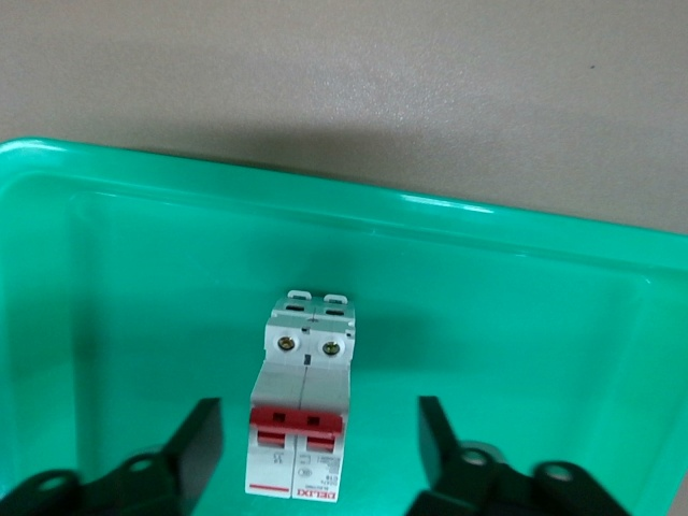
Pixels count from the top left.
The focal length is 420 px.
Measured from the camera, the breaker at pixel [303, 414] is 0.145 metres away.
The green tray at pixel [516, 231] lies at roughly 0.169 metres from the camera.
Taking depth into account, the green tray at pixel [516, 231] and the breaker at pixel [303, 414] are 0.110 metres apart.
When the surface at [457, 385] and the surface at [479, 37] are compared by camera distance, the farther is the surface at [457, 385].
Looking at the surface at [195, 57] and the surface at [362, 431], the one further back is the surface at [362, 431].
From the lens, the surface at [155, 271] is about 0.203 metres away.
